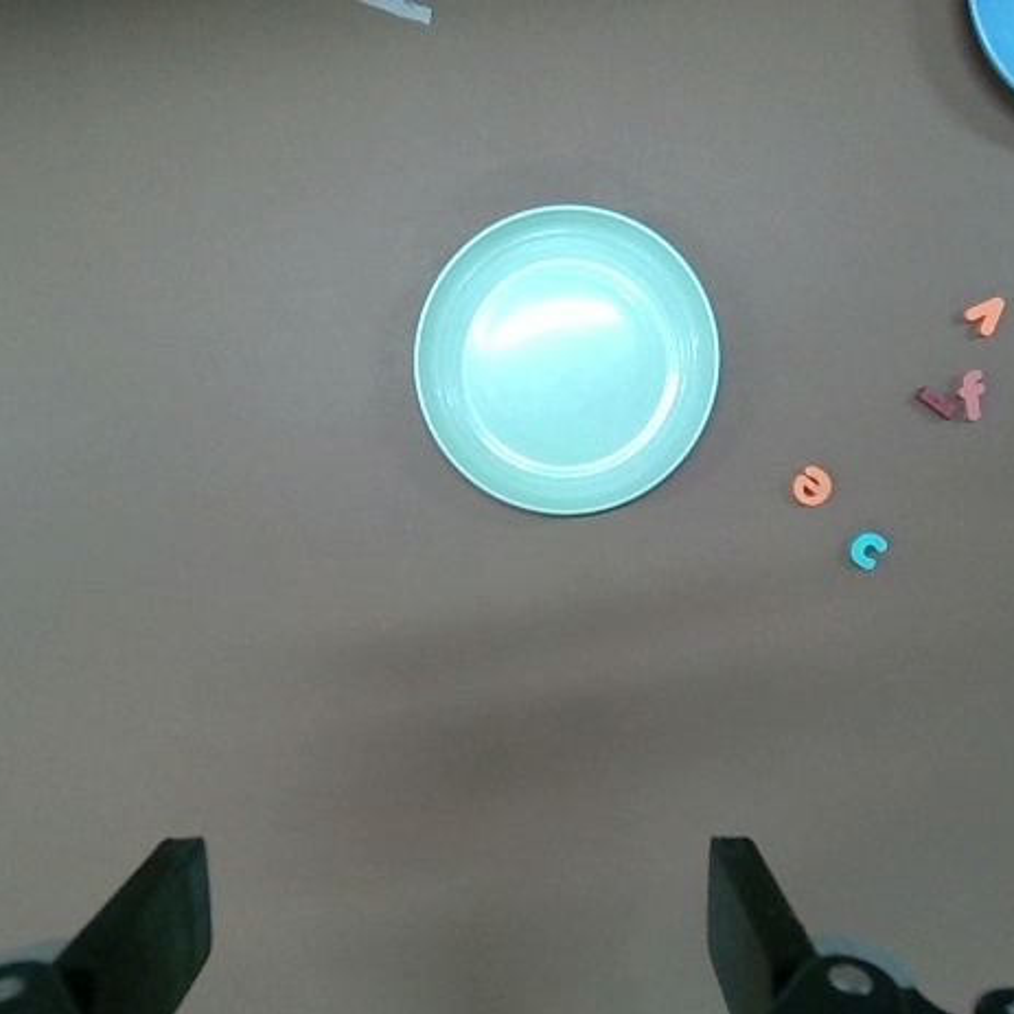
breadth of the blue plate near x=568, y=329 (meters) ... 0.196
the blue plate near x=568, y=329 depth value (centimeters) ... 56.4
